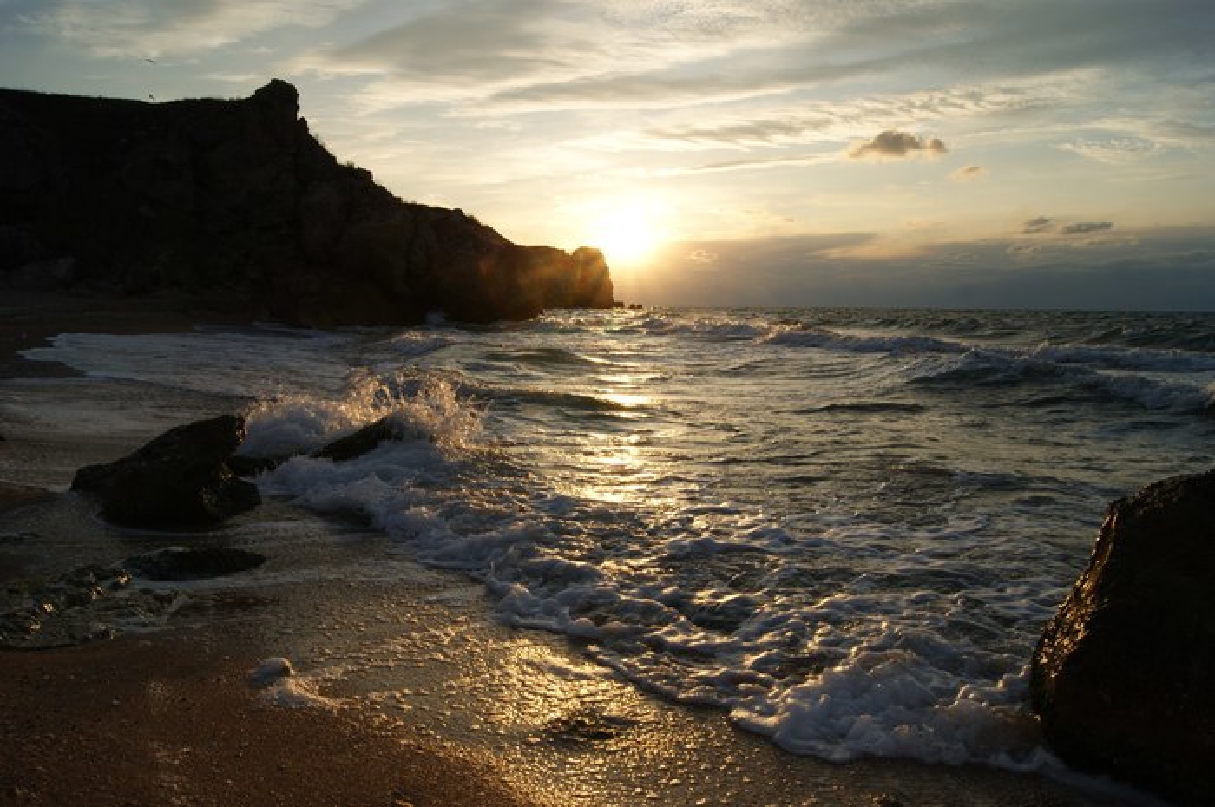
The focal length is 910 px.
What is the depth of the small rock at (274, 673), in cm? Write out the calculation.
Edge pixels: (248, 678), (292, 664)
Physical span ~ 19.5 cm
Apparent span = sqrt((292 - 248)**2 + (678 - 664)**2) = 46 px
Depth = focal length * physical span / apparent span = 910 * 19.5 / 46 = 385.8 cm
